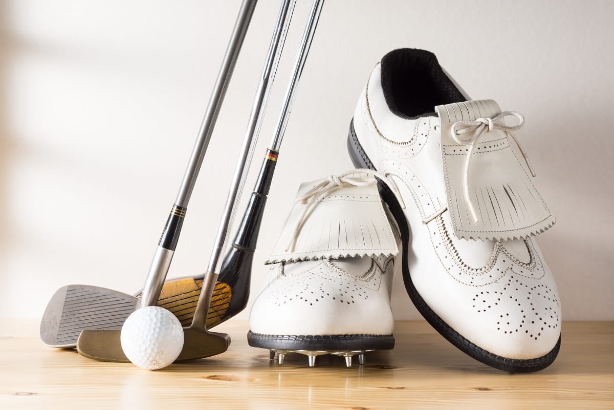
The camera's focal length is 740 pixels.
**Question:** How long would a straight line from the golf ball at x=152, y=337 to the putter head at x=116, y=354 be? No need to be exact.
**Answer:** 44 mm

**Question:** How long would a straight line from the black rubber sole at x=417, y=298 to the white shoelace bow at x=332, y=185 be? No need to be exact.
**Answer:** 115 mm

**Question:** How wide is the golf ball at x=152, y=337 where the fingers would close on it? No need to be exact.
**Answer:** 41 mm

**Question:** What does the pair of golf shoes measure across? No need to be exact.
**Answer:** 232 mm

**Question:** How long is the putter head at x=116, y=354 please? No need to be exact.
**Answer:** 105 mm

